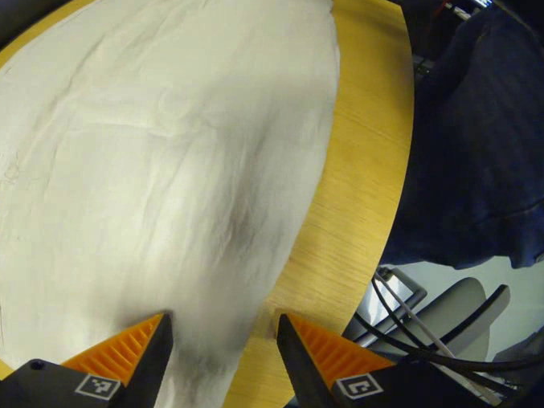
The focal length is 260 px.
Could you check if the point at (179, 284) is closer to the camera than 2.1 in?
No

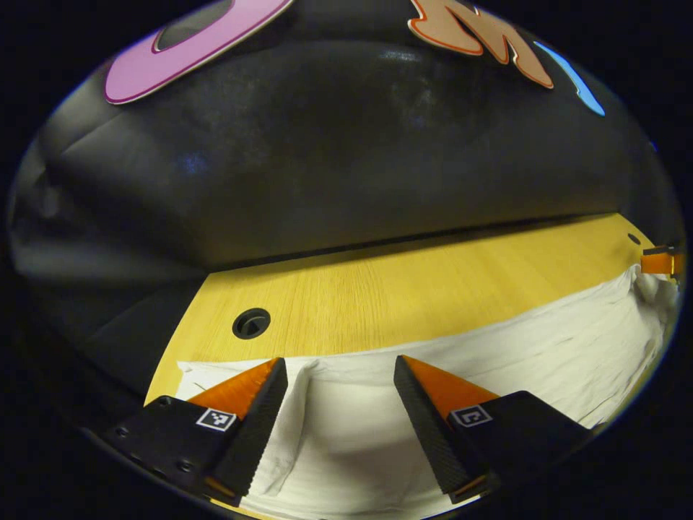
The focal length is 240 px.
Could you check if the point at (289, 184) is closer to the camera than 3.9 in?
No

